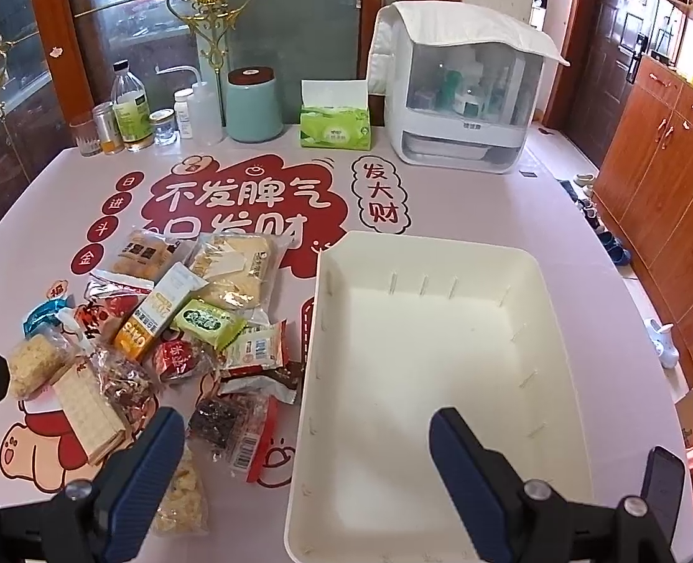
### depth check: point (430,293) vs point (300,2), which is farther
Point (300,2).

### distance camera point (120,275)
39.1 centimeters.

### Which is the closer of the two, point (354,22) or point (429,533)?
Point (429,533).

### How far is point (20,368) from me, looking through this camera?
30.5 centimeters.

### depth of point (377,202)
57.8 centimeters.

### Report the point-to-point distance between point (377,202) and point (120,275).
38.2 centimeters.

### Estimate the real-world distance between point (430,293) and point (20,368).
49.7 centimeters.

